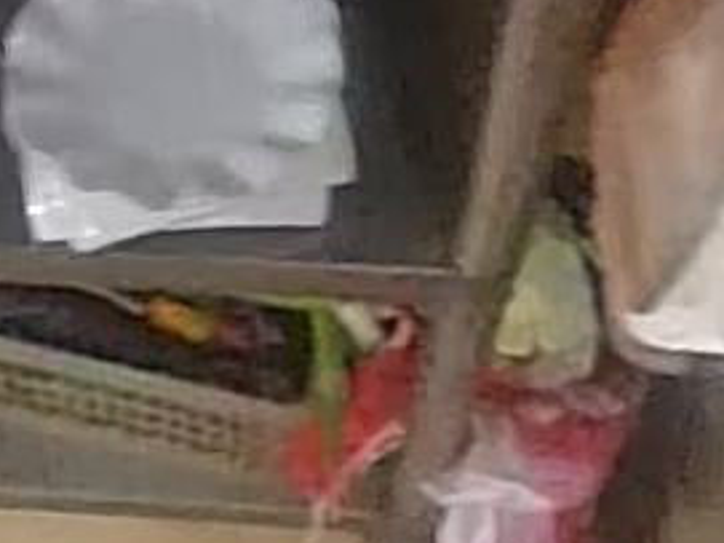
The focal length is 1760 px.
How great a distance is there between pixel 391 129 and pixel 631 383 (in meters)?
0.349

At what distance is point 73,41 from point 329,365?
41.2cm

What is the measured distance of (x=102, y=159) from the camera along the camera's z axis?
3.595 feet

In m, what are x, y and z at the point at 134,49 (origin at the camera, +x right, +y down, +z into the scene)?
(-0.146, -0.144, 1.129)

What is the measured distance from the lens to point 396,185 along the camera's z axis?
44.54 inches

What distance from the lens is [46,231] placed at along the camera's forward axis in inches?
43.48

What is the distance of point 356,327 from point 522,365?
0.431 ft

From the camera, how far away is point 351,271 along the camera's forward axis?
1.146 meters

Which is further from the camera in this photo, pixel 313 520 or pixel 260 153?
pixel 313 520

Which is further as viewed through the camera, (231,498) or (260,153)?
(231,498)

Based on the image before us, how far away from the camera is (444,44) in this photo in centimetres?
112.9

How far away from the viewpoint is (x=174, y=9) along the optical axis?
1.145 meters

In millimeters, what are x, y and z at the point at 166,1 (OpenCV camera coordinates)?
(-127, -177, 1146)

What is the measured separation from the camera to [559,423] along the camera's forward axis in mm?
1363

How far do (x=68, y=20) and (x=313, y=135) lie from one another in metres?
0.177

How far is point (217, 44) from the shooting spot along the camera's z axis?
1.138 metres

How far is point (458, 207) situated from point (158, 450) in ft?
1.624

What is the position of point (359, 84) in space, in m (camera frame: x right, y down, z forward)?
(-0.002, -0.120, 1.136)

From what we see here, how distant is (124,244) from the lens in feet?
3.666

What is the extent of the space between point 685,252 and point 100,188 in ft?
1.331
